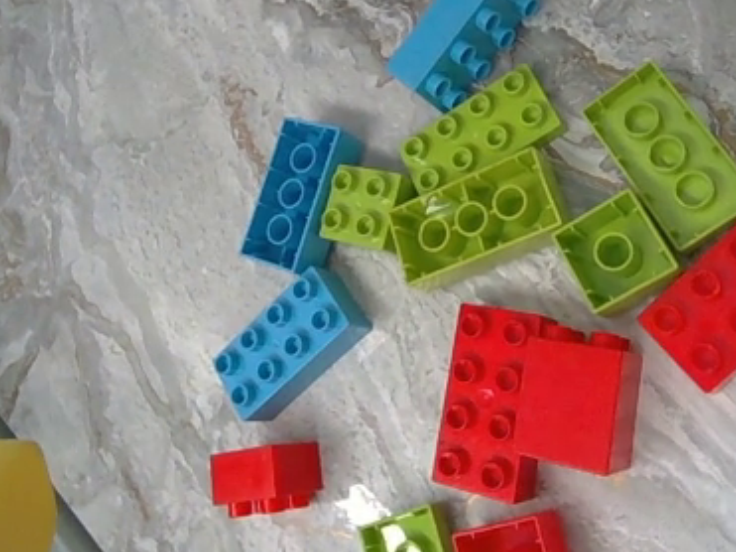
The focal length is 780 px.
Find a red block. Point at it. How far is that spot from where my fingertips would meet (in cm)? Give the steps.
Where the fingertips would meet: at (400, 469), depth: about 9.3 cm
Red block: at (538, 404), depth: about 25.0 cm
Ahead = object depth - fingertip depth = 25.0 - 9.3 = 15.7 cm
Right of the fingertips: about 4.6 cm
Down from the fingertips: about 3.8 cm
Straight-line distance = sqrt(ahead^2 + right^2 + down^2) = sqrt(15.7^2 + 4.6^2 + 3.8^2) = 16.8 cm
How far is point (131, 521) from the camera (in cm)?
35.6
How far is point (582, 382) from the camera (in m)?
0.245
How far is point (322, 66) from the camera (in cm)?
37.1
